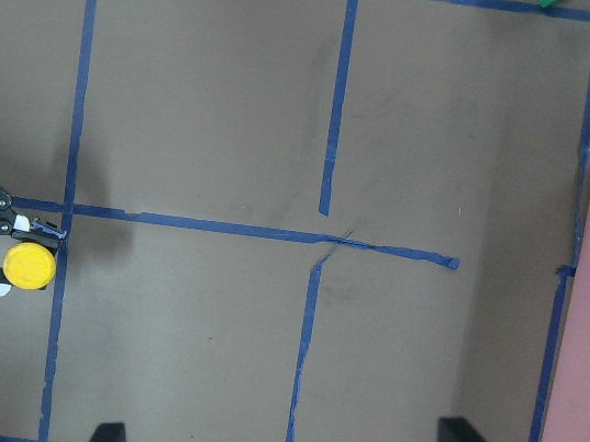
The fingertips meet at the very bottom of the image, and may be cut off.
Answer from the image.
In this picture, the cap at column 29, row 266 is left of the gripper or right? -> The answer is left.
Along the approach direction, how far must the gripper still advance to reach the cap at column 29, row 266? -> Looks like 22.5 centimetres.
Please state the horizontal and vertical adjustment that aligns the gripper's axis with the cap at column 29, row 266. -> You'd move 17.3 centimetres to the left and 2.0 centimetres up.
